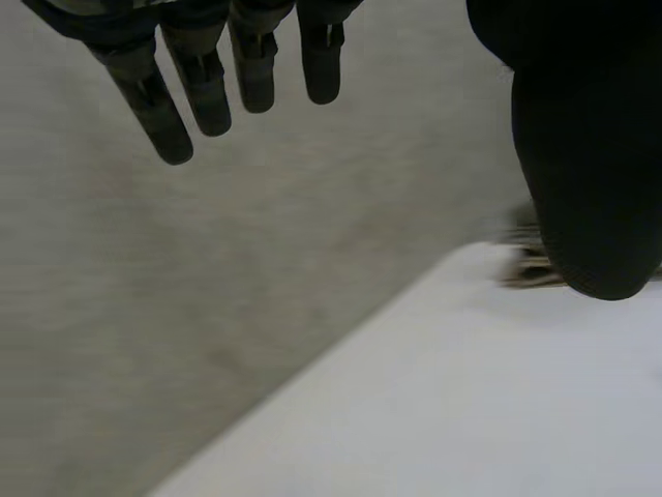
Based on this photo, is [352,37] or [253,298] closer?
[253,298]

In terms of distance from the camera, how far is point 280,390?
2.254 ft

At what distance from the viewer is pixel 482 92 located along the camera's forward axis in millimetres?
1079

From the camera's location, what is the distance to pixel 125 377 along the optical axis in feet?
1.844

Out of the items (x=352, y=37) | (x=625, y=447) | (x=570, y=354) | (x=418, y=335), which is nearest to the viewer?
(x=625, y=447)

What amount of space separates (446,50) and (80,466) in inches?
43.81

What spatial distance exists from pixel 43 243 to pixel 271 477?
1.358ft

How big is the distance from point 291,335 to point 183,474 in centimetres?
25.9

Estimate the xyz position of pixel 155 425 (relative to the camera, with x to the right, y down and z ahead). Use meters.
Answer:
(-0.252, 0.248, 0.577)

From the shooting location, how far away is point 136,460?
1.833 ft

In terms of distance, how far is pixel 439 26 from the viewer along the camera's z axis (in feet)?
3.310

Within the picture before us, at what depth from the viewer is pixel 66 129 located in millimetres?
550

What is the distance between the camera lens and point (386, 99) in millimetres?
885

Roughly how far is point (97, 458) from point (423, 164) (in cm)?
80.8

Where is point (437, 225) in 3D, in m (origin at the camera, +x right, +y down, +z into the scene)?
(0.241, -0.062, 0.935)

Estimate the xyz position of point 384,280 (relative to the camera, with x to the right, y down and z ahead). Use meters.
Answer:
(0.107, 0.057, 0.834)

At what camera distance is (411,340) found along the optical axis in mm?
645

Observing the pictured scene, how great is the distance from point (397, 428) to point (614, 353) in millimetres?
240

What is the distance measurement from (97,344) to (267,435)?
0.264 metres

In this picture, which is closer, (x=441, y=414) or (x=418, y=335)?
(x=441, y=414)

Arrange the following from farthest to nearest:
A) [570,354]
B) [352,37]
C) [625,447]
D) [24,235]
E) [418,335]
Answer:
[352,37]
[418,335]
[24,235]
[570,354]
[625,447]

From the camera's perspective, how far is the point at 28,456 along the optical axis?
0.496 metres

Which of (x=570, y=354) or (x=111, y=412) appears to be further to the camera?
(x=111, y=412)
